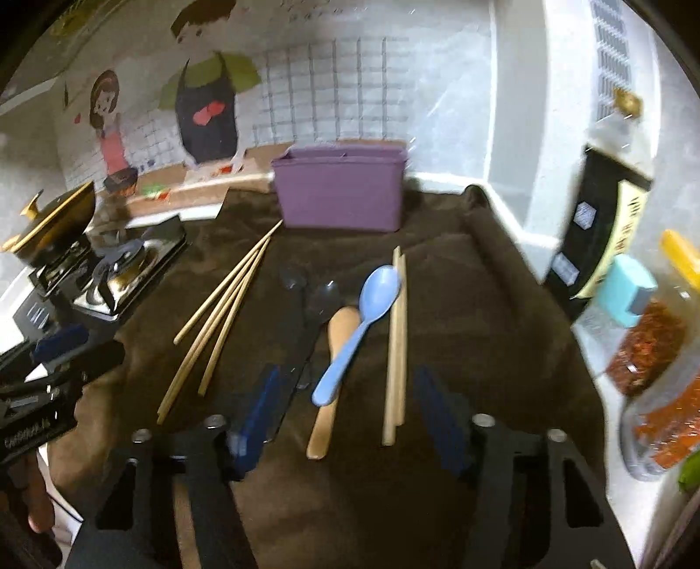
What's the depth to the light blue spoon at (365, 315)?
Its depth is about 252 millimeters.
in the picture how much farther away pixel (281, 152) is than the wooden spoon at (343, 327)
I'd say 207 millimeters.
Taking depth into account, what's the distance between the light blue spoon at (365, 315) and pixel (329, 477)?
It comes to 148 millimeters.
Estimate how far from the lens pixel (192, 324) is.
254 millimeters or so.
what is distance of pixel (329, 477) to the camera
That's 146 millimeters.
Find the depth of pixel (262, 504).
Roughly 130 millimeters.
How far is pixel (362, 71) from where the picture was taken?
I'd estimate 326 millimeters.
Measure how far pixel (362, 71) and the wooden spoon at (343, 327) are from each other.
approx 406 millimeters
